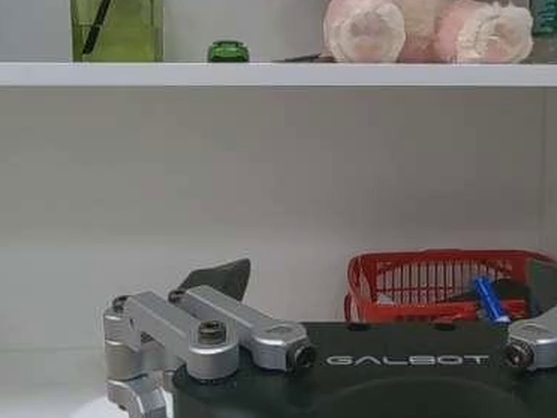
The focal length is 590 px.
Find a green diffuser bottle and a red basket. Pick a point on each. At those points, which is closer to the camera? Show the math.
Green diffuser bottle: at (114, 15), depth ≈ 65.9 cm
Red basket: at (394, 285), depth ≈ 74.2 cm
Comparison: 65.9 < 74.2
Closer to the camera: green diffuser bottle
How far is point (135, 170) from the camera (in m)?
0.71
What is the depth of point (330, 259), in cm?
74.4
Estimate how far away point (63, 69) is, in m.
0.46
